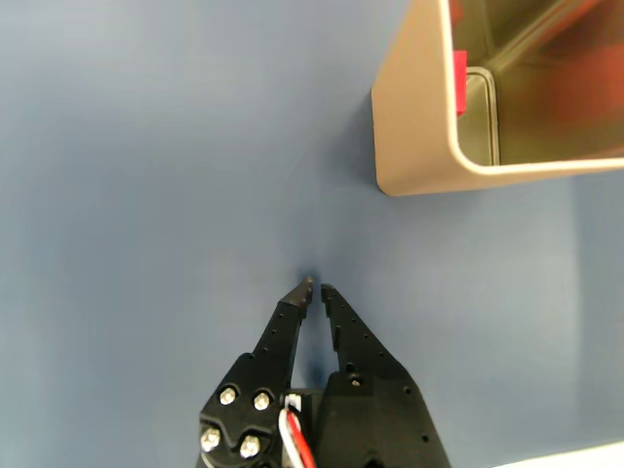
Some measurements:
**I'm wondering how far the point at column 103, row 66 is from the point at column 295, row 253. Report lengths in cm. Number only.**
19.6

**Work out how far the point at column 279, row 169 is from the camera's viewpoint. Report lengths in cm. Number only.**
17.1

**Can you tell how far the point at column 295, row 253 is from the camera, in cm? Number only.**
17.1

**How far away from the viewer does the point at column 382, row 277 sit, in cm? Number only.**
17.0

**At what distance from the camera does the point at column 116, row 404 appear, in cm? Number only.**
17.4

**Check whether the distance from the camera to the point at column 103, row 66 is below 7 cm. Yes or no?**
No.

